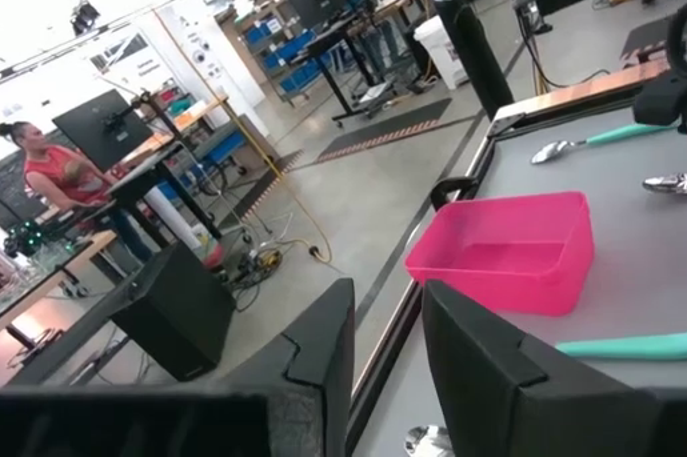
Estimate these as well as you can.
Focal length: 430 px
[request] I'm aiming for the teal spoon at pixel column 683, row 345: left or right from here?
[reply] right
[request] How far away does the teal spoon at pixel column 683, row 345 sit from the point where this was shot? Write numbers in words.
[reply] thirty-three centimetres
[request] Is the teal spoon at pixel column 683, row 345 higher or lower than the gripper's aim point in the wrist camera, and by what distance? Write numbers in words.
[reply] down by fifteen centimetres
